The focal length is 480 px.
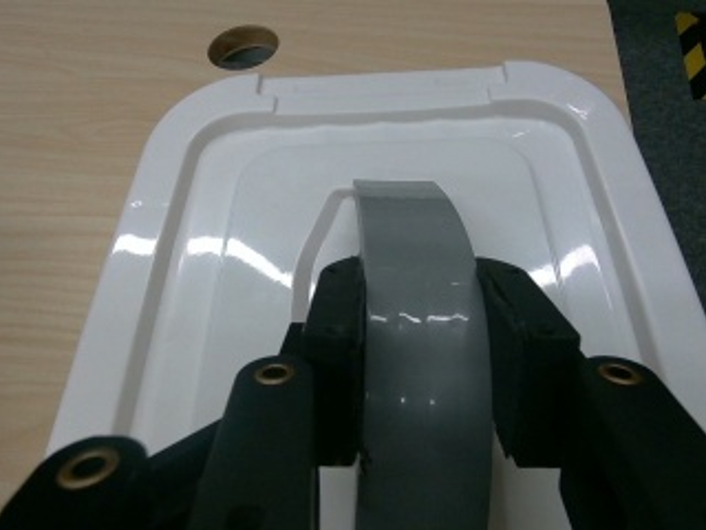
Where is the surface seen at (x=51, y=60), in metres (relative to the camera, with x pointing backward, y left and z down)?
(-0.348, 0.212, -0.144)

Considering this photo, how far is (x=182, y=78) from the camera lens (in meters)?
0.33

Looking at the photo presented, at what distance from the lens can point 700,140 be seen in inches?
41.03

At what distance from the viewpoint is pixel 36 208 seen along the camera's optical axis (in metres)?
0.28

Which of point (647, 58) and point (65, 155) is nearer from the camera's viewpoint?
point (65, 155)

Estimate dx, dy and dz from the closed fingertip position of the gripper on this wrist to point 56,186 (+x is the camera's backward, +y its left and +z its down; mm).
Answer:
(-173, 186, -52)

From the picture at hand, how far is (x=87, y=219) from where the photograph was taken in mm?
269

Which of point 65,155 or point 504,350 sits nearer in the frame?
point 504,350

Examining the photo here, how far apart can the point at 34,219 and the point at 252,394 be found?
267mm

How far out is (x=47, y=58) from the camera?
1.147 feet

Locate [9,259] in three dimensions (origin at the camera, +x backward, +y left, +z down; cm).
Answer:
(-26.1, 18.1, -0.3)

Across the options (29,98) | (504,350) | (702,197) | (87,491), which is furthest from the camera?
(702,197)

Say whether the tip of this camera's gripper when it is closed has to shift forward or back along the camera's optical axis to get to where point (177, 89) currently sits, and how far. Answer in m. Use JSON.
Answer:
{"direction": "forward", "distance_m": 0.207}

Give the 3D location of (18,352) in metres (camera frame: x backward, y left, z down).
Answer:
(-0.233, 0.157, 0.041)

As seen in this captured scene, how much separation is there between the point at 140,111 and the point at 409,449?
0.30 metres

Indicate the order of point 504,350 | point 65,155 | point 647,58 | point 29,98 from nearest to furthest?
point 504,350
point 65,155
point 29,98
point 647,58

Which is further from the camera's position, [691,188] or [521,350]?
[691,188]

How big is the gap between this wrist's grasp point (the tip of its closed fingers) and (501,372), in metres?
0.04

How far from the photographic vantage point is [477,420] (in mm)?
82

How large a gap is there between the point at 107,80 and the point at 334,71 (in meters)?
0.15

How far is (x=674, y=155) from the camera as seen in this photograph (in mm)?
1026

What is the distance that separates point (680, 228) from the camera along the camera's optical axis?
0.93 metres

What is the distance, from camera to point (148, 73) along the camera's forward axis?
33.1cm

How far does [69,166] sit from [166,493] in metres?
0.28

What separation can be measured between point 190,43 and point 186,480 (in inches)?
13.72

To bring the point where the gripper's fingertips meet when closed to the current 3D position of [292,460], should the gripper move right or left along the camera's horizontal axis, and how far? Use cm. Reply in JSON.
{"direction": "left", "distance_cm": 2.2}

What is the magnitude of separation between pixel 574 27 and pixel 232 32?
0.24 m
